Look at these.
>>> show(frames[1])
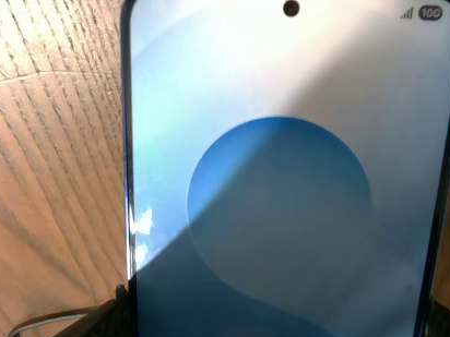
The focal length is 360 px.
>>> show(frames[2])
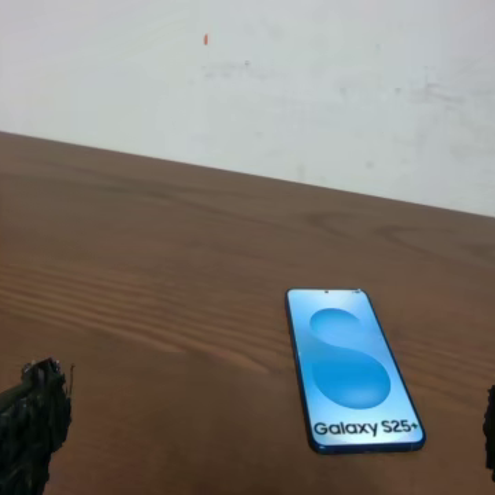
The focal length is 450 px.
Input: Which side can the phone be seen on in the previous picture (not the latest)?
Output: right
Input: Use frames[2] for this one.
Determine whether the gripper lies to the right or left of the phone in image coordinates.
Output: left
